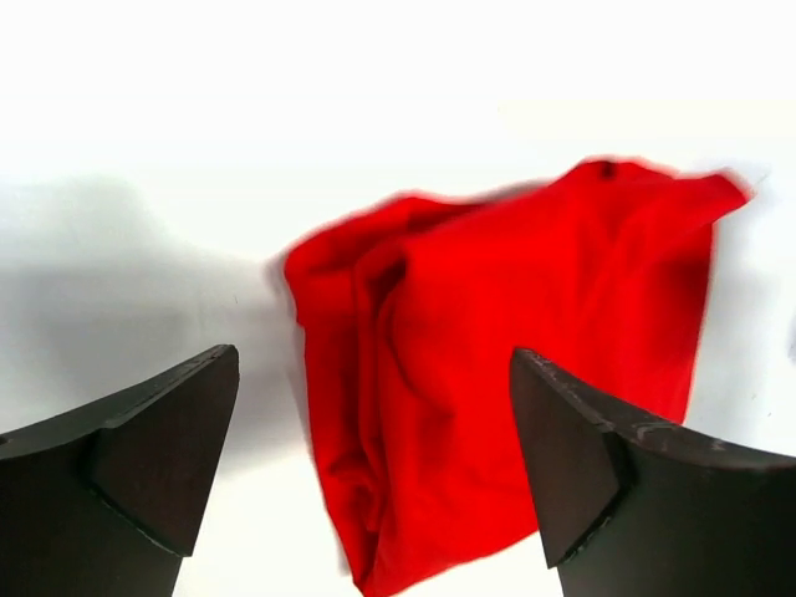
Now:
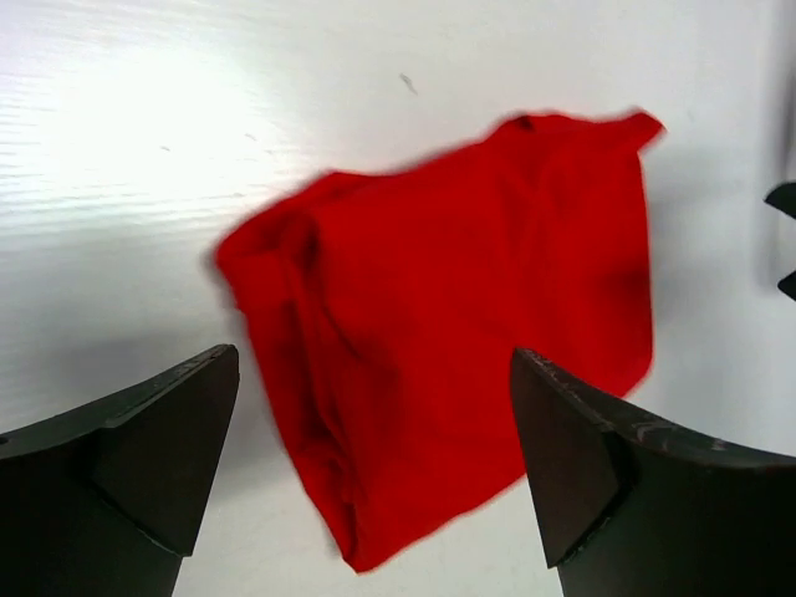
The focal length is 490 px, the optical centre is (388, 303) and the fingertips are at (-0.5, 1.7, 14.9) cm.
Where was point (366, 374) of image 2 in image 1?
[418, 411]
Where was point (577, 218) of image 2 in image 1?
[649, 281]
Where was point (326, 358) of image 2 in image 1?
[381, 389]
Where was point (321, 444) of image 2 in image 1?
[355, 469]
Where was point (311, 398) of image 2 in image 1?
[356, 424]
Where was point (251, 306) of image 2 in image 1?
[311, 321]
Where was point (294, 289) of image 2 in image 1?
[360, 311]
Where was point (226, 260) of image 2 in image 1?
[293, 270]
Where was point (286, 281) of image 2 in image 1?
[354, 302]
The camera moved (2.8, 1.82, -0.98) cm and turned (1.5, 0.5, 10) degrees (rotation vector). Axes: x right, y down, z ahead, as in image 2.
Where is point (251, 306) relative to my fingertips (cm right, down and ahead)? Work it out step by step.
Same point in image 1: (311, 321)
Lens distortion: small
Corrected for the turn = (311, 321) rotated by (-1.5, -0.5, -10) degrees = (312, 347)
Parallax in x = 312 - 251 = 61 px
Pixels from centre = 312 - 388 = -76 px
Depth = (focal length * move right - pixels from centre * move ahead) / parallax = (490 * 2.8 - (-76) * (-0.98)) / 61 = (1372 - 74.48) / 61 = 1297.52 / 61 = 21.3 cm
Right of the camera = (x - centre x) * depth / focal length = (251 - 388) * 21.3 / 490 = -6.0 cm
Down from the camera = (y - centre y) * depth / focal length = (306 - 303) * 21.3 / 490 = 0.1 cm
Offset = (right, down, depth) - fingertips = (-6.0, 0.1, 21.3) - (-0.5, 1.7, 14.9) = (-5.5, -1.6, 6.4) cm
Between the fingers? no
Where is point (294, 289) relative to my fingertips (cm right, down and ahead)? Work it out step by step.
Same point in image 1: (360, 311)
Lens distortion: small
Corrected for the turn = (360, 311) rotated by (-1.5, -0.5, -10) degrees = (359, 329)
Parallax in x = 359 - 294 = 65 px
Pixels from centre = 359 - 388 = -29 px
Depth = (focal length * move right - pixels from centre * move ahead) / parallax = (490 * 2.8 - (-29) * (-0.98)) / 65 = (1372 - 28.42) / 65 = 1343.58 / 65 = 20.7 cm
Right of the camera = (x - centre x) * depth / focal length = (294 - 388) * 20.7 / 490 = -4.0 cm
Down from the camera = (y - centre y) * depth / focal length = (289 - 303) * 20.7 / 490 = -0.6 cm
Offset = (right, down, depth) - fingertips = (-4.0, -0.6, 20.7) - (-0.5, 1.7, 14.9) = (-3.5, -2.3, 5.8) cm
Between the fingers? no
